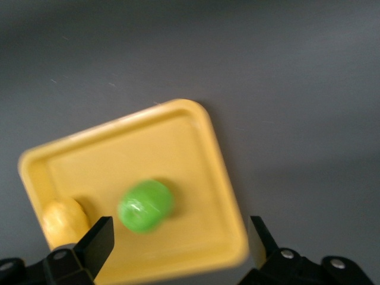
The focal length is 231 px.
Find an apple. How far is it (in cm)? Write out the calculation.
Position in the image: (145, 206)
Edge pixels: (123, 224), (167, 187)
Size in pixels = √((167 − 123)² + (224 − 187)²) = 57 px
True size ≈ 7.9 cm
Distance from the camera = focal length × true size / size in pixels = 231 × 7.9 / 57 = 32.0 cm
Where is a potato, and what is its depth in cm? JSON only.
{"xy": [62, 223], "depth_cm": 34.9}
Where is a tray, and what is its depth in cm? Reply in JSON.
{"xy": [202, 134], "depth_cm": 32.9}
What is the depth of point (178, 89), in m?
0.353
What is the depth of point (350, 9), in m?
0.308
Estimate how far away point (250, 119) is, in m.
0.346
